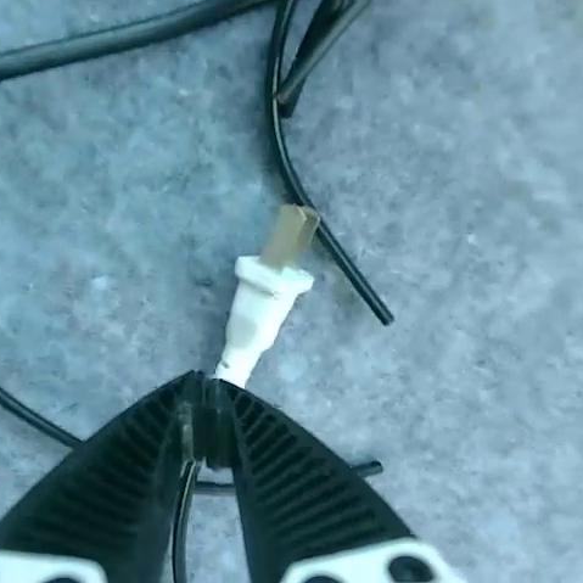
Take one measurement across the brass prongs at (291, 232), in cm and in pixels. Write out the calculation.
Actual size ≈ 1.7 cm
Opposite edges: (276, 269), (303, 207)
Size in pixels = √((303 − 276)² + (269 − 207)²) = 68 px
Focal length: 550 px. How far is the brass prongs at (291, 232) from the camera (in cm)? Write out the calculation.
Depth = focal length × actual size / size in pixels = 550 × 1.7 / 68 = 13.8 cm
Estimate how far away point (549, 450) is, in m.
0.159
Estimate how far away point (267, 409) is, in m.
0.114
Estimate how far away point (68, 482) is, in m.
0.091
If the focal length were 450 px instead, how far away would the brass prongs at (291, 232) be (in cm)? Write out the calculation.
Depth = focal length × actual size / size in pixels = 450 × 1.7 / 68 = 11.2 cm
